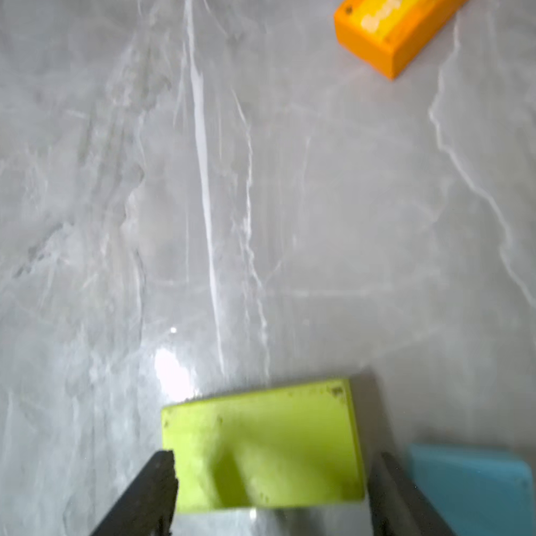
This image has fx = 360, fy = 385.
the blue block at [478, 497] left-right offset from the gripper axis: Right by 5.1 cm.
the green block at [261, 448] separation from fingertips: 1.2 cm.
